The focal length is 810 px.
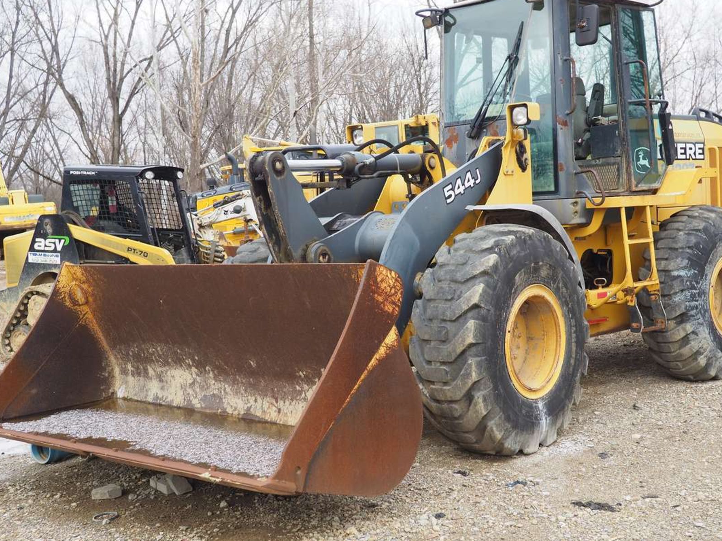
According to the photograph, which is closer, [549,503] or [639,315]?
[549,503]

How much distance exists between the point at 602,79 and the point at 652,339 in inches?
74.4

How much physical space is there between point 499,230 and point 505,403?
3.10 feet

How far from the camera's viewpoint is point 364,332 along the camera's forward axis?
350 cm

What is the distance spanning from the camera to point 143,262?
8.43m

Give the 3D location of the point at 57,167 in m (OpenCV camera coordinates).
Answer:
(-12.73, -4.33, 34.66)

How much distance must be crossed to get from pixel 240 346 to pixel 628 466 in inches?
85.8

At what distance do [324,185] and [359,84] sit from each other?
825 inches

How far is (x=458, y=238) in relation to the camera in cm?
443

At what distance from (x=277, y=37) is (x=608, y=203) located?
18.7 meters

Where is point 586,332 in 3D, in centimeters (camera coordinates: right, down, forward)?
(135, 37, 482)

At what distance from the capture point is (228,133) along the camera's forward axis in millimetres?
24617

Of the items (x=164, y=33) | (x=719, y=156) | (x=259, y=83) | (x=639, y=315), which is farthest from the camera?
(x=259, y=83)

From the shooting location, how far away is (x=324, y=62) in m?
24.4

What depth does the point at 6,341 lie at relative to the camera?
26.7 ft

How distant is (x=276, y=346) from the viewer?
171 inches

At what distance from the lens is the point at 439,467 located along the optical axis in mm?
4280

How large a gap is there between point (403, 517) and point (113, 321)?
7.46 ft

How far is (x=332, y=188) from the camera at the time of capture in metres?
5.58

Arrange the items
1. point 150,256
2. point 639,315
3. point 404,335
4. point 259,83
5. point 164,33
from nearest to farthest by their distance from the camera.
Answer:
point 404,335 < point 639,315 < point 150,256 < point 164,33 < point 259,83

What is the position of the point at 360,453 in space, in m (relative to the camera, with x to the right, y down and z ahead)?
(0.00, 0.78, 3.46)

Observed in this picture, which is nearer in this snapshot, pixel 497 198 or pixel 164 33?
pixel 497 198

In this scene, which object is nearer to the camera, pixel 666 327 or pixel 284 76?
pixel 666 327
